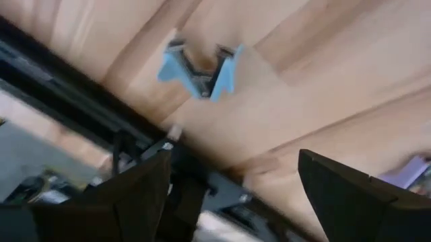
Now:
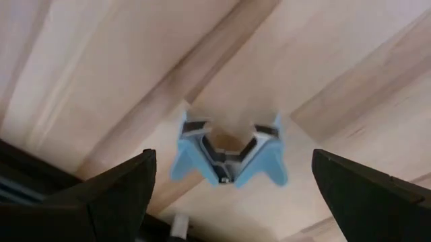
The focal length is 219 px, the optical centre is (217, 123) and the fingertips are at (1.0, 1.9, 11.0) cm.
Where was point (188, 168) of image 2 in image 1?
[171, 76]
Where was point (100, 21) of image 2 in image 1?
out of view
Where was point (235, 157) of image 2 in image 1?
[209, 74]
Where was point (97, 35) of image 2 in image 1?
out of view
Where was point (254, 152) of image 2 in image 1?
[218, 68]
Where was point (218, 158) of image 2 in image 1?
[196, 74]
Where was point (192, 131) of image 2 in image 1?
[174, 46]
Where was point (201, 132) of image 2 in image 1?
[180, 46]
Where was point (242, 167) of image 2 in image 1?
[213, 82]
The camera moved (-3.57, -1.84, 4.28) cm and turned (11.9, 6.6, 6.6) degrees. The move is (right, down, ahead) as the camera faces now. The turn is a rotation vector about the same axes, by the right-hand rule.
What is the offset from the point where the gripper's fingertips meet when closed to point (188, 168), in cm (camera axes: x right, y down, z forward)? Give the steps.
Match in image 1: (171, 76)
Lens distortion: small
Without the rotation = (171, 76) rotated by (-11.9, -6.6, -6.6) degrees = (142, 128)
Disparity in x = 142 - 188 = -46 px
Pixels from centre = 142 - 217 = -75 px
Depth = (focal length * move right - pixels from centre * move ahead) / disparity = (219 * (-3.57) - (-75) * 4.28) / (-46) = (-781.83 - (-321)) / (-46) = -460.83 / (-46) = 10.0 cm
Right of the camera = (x - centre x) * depth / focal length = (188 - 217) * 10.0 / 219 = -1.3 cm
Down from the camera = (y - centre y) * depth / focal length = (168 - 123) * 10.0 / 219 = 2.1 cm
Offset = (right, down, depth) - fingertips = (-1.3, 2.1, 10.0) - (1.0, 1.9, 11.0) = (-2.3, 0.2, -1.0) cm
Is that point where the fingertips would close? maybe
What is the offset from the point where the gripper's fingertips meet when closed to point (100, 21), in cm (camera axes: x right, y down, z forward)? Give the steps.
Match in image 1: out of view, so can't triangulate
Depth ≈ 9.8 cm
Right of the camera = (x - centre x) * depth / focal length = (100 - 217) * 9.8 / 219 = -5.2 cm
Down from the camera = (y - centre y) * depth / focal length = (21 - 123) * 9.8 / 219 = -4.6 cm
Offset = (right, down, depth) - fingertips = (-5.2, -4.6, 9.8) - (1.0, 1.9, 11.0) = (-6.2, -6.5, -1.2) cm
Is that point where the fingertips would close? no
